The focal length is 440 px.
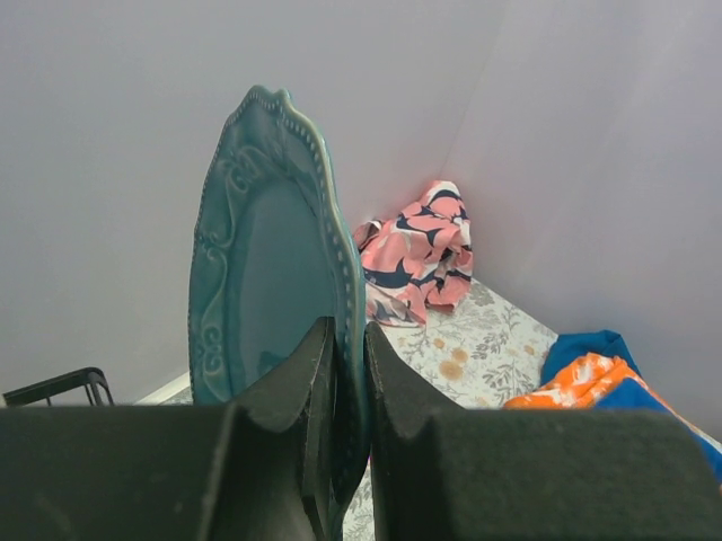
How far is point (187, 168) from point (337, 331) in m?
0.37

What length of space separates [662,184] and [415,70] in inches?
16.37

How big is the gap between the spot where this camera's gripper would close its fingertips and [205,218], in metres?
0.14

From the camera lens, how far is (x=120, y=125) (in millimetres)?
363

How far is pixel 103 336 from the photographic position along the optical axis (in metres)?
0.47

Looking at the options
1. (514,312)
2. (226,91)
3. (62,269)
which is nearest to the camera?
(62,269)

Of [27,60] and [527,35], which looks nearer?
[27,60]

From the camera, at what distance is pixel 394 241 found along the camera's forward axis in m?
0.77

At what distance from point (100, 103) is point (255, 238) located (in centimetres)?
21.9

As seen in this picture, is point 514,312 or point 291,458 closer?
point 291,458

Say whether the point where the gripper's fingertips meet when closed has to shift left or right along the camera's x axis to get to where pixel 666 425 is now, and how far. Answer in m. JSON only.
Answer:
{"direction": "right", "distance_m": 0.025}

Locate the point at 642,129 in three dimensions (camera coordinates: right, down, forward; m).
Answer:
(0.440, -0.221, 0.662)

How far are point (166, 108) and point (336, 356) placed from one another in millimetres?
348

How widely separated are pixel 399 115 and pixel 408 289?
0.28 meters

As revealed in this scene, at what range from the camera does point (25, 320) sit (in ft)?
1.29

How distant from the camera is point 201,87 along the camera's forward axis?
0.40 meters

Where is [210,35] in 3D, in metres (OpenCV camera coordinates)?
(-0.122, -0.207, 0.379)

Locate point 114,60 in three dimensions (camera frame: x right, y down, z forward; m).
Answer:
(-0.181, -0.163, 0.332)

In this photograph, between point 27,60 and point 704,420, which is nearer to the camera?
point 27,60

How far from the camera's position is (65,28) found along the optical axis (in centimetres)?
29.9

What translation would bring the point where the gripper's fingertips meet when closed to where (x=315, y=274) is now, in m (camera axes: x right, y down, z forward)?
(-0.013, -0.018, 0.028)

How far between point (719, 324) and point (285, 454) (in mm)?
865

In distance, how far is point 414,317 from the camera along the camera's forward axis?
2.505 feet

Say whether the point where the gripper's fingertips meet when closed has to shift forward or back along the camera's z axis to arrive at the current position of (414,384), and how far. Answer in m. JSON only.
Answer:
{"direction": "back", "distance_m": 0.060}

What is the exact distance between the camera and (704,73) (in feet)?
1.95

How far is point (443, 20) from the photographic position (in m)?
0.63

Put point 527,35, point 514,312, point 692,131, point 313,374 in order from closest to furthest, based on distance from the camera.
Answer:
point 313,374, point 692,131, point 527,35, point 514,312
